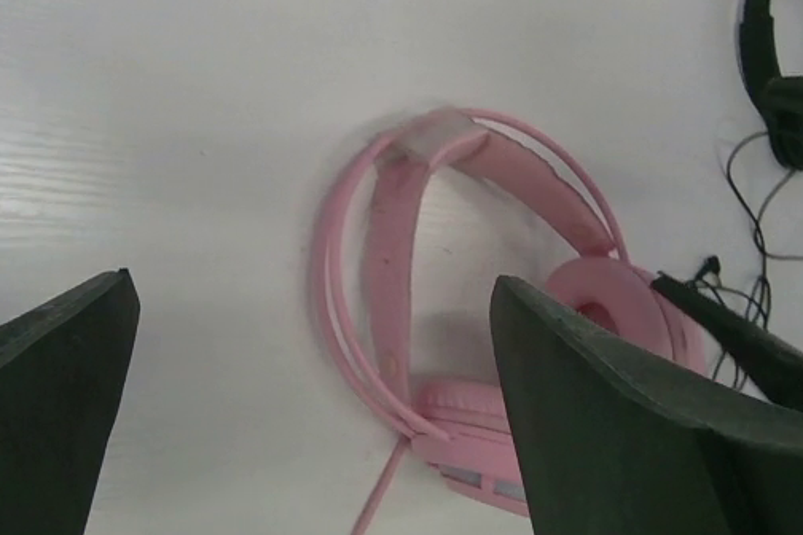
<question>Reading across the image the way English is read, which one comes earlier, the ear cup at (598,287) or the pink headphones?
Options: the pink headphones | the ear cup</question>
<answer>the pink headphones</answer>
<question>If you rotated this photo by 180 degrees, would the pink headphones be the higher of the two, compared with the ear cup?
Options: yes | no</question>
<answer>yes</answer>
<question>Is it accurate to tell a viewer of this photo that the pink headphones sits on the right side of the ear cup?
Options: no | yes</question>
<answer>no</answer>
